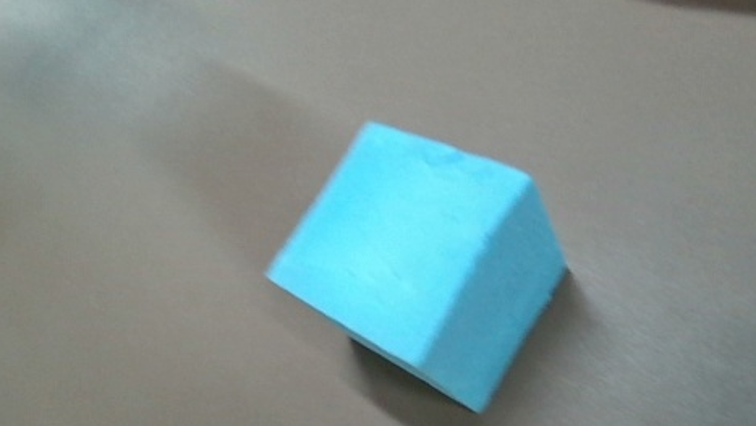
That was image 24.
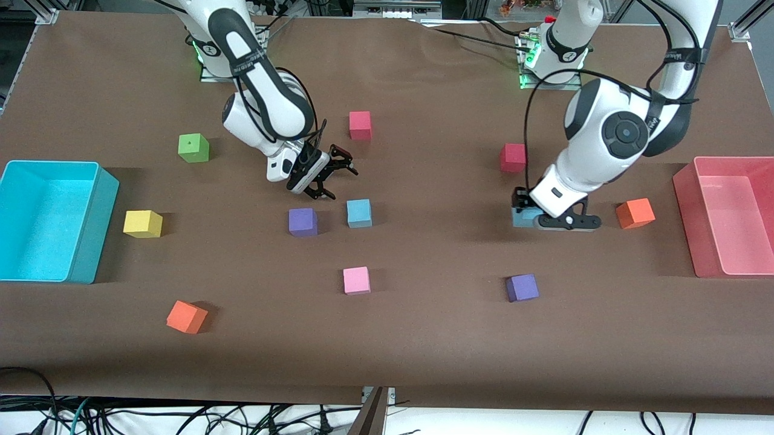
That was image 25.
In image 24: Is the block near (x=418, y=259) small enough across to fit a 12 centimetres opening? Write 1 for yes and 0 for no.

1

